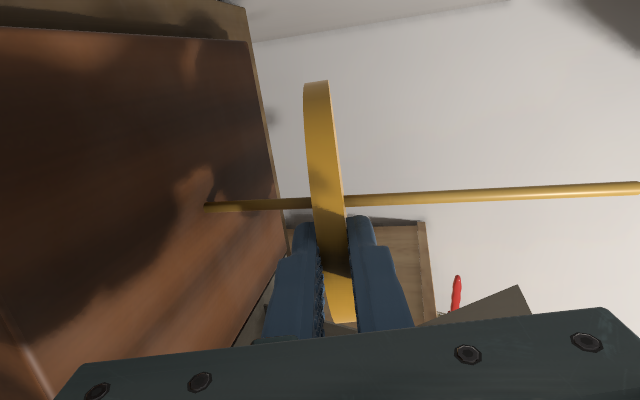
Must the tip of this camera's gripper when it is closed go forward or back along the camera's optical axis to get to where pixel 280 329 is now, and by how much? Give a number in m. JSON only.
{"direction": "back", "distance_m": 0.066}

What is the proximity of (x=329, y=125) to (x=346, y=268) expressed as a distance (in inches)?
2.31

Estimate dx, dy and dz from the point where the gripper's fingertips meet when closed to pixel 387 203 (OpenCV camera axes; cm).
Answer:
(3.0, -1.5, 3.2)

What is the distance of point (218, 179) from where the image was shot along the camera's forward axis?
0.241 metres

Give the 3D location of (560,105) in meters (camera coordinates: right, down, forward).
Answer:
(0.535, -0.210, 0.795)

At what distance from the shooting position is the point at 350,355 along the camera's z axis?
0.226 feet

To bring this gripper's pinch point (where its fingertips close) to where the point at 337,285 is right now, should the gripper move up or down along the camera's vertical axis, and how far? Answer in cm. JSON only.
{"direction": "down", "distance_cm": 1.8}

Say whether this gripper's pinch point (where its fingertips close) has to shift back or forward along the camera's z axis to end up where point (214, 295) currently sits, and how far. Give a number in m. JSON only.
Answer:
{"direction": "forward", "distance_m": 0.067}

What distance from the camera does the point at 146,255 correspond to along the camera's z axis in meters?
0.173

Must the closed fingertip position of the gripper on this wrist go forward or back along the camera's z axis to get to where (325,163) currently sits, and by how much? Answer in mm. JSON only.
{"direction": "back", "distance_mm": 22}

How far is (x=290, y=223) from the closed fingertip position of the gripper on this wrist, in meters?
0.901

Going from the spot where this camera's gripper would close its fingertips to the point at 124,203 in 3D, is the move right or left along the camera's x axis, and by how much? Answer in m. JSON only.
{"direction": "left", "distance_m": 0.095}

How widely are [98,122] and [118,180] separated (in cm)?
2.6

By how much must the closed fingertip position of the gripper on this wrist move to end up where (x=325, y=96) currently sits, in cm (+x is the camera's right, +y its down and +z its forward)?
(-0.4, -6.3, -0.4)

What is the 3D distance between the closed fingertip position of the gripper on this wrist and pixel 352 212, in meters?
0.843

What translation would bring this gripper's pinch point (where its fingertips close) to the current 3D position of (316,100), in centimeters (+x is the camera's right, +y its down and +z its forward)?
(-0.8, -6.1, -0.6)

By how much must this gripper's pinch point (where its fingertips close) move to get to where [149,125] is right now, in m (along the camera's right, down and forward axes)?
(-0.092, -0.055, 0.016)

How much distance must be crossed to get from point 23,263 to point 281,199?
0.121m

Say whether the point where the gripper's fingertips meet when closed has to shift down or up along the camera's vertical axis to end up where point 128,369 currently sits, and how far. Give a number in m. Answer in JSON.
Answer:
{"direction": "down", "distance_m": 0.018}

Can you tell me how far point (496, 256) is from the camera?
3.150 feet
